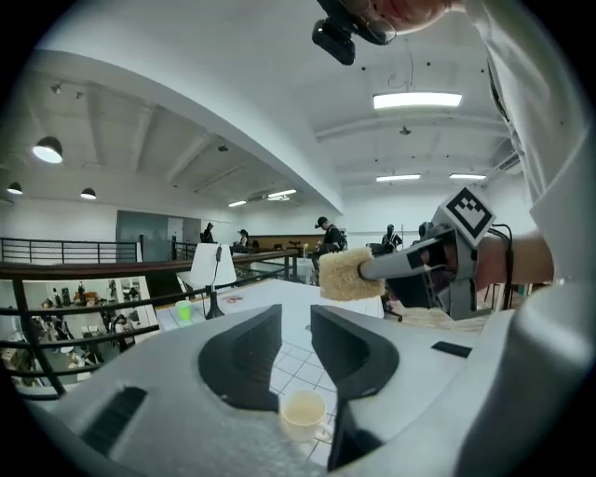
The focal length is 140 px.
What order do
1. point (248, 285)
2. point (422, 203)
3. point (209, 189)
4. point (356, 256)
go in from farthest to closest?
1. point (209, 189)
2. point (422, 203)
3. point (248, 285)
4. point (356, 256)

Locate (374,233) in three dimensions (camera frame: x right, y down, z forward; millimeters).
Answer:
(2181, -126, 3641)

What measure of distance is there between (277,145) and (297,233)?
3283 mm

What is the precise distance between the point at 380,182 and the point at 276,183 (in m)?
2.969

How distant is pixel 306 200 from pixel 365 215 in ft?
6.000

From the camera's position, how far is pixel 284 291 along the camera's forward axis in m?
0.970

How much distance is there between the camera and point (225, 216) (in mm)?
4582

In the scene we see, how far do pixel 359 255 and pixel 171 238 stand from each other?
474.9 centimetres

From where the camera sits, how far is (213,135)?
1.872m

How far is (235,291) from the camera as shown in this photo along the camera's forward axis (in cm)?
90.1

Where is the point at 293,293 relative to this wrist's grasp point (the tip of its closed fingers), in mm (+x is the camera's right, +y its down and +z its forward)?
(-31, 333, 815)

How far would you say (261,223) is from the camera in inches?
190.25

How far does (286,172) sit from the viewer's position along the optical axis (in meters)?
1.552

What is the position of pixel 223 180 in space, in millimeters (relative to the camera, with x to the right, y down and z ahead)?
(-2005, -1584, 3437)

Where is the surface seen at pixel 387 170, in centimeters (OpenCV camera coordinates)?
(233.6, -175.1, 303.6)

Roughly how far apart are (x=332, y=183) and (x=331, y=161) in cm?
52.9

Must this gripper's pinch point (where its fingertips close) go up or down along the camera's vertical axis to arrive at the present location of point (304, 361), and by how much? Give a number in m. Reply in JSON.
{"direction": "down", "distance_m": 0.335}

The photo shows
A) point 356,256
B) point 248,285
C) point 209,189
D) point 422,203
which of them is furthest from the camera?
point 209,189

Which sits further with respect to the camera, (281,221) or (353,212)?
(281,221)

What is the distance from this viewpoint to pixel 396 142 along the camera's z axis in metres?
2.080

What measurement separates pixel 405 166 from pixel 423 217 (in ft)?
5.012

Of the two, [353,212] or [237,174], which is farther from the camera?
[353,212]

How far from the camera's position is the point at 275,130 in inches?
46.31

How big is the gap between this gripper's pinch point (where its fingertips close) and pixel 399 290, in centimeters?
15.5

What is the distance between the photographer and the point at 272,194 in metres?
3.812

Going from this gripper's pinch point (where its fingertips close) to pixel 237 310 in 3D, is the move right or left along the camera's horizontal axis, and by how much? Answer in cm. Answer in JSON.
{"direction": "left", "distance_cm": 31.8}

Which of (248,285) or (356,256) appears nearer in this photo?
(356,256)
